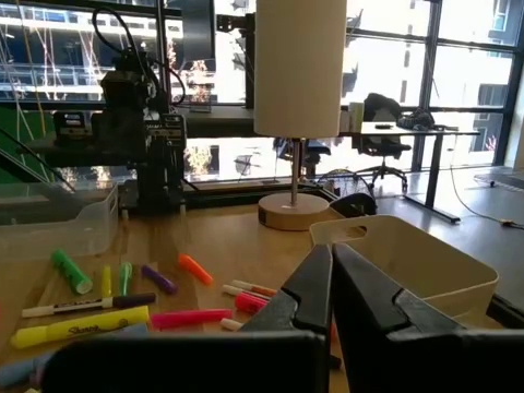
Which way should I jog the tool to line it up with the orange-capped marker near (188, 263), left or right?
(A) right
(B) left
(B) left
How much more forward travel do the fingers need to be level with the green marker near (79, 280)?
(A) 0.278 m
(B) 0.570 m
(A) 0.278 m
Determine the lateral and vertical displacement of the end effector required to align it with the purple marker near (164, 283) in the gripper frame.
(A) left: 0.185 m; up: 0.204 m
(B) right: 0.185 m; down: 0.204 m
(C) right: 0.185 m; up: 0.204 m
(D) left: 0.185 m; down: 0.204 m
(D) left: 0.185 m; down: 0.204 m
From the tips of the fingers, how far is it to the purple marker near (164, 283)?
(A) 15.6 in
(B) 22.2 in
(A) 15.6 in
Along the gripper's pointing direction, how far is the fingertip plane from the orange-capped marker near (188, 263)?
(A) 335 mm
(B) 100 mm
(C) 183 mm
(A) 335 mm
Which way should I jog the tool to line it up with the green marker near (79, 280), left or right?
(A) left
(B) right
(A) left
